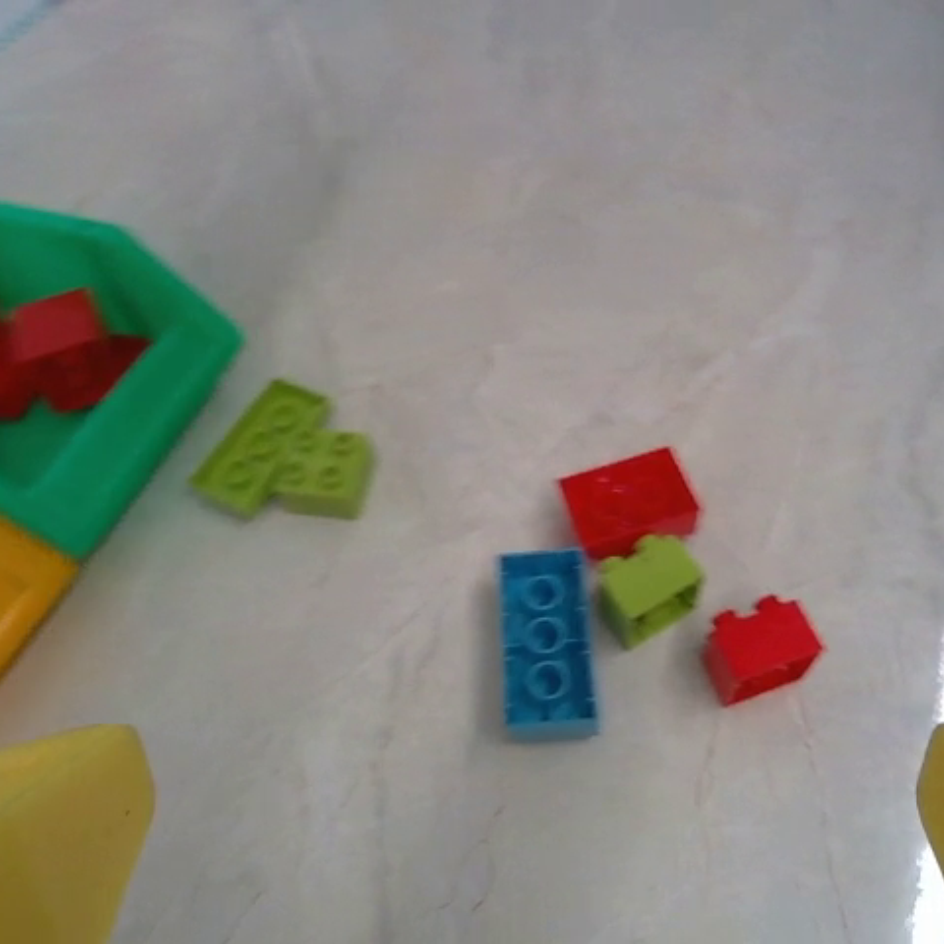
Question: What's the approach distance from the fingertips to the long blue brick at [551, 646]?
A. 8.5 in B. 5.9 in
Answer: B. 5.9 in

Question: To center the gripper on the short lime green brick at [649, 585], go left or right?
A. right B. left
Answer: A. right

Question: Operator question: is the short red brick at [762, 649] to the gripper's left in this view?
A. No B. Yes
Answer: A. No

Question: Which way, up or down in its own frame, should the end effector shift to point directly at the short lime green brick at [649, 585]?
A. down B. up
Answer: A. down

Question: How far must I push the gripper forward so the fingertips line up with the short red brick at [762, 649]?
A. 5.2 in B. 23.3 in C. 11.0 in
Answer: A. 5.2 in

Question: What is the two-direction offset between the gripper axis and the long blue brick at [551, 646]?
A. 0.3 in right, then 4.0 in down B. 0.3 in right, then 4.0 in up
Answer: A. 0.3 in right, then 4.0 in down

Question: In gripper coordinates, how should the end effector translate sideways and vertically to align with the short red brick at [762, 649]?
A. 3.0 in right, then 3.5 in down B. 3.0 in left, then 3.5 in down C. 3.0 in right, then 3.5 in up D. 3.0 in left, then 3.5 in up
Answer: A. 3.0 in right, then 3.5 in down

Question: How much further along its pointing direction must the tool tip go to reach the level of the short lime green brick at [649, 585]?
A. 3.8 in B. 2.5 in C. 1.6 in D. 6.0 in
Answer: D. 6.0 in

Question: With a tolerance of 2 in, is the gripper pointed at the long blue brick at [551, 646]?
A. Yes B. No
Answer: B. No

